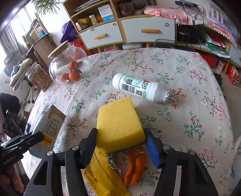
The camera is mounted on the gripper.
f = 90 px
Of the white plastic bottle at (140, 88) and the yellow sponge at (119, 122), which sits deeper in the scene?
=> Farther: the white plastic bottle
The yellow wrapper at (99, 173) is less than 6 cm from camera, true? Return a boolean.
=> false
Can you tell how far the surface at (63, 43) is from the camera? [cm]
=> The camera is 20 cm from the surface at (63, 43).
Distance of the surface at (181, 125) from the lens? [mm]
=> 133 mm.
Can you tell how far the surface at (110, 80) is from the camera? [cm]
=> Roughly 23 cm.
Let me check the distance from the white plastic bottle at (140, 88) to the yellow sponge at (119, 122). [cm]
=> About 7 cm apart.
